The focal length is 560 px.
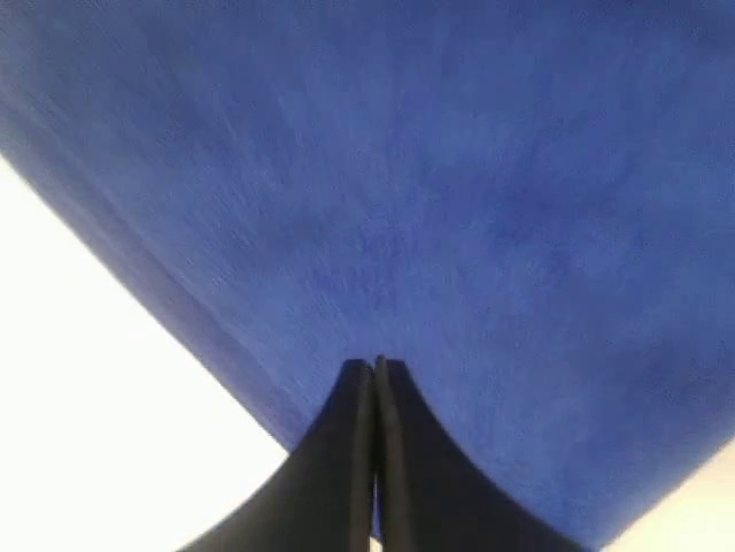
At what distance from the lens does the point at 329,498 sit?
0.228 ft

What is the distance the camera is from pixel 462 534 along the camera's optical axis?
61mm

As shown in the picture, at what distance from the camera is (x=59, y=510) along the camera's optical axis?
172 mm

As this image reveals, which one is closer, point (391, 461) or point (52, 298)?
point (391, 461)

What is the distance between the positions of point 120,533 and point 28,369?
0.192 feet

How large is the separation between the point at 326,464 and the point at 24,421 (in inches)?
5.10

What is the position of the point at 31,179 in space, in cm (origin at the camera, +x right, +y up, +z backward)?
(-8.7, 1.8, -15.0)

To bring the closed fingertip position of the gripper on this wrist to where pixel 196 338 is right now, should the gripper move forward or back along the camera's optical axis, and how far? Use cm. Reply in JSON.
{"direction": "forward", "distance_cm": 4.5}

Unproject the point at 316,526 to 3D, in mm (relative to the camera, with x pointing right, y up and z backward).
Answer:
(-5, -31, -63)

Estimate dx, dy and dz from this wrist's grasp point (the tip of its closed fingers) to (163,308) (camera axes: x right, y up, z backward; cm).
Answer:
(-5.9, 1.5, -4.3)

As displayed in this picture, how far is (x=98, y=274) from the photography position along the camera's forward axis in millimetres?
159

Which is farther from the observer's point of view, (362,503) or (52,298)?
(52,298)

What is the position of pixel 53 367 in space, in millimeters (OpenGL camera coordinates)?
(-89, -33, -163)

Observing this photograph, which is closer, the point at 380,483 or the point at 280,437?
the point at 380,483

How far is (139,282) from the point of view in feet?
0.524

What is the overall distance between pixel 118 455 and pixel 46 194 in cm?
8.0

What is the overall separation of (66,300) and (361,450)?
0.115 metres

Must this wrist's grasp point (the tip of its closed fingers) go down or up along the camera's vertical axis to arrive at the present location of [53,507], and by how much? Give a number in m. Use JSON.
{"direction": "down", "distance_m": 0.046}

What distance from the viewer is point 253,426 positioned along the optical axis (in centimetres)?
17.3

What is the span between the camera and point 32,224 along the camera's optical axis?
0.154 meters

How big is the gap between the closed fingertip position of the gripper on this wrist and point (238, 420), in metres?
0.069

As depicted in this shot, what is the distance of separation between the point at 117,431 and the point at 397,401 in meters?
0.112

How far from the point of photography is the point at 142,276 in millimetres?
159

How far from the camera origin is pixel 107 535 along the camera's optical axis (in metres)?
0.176
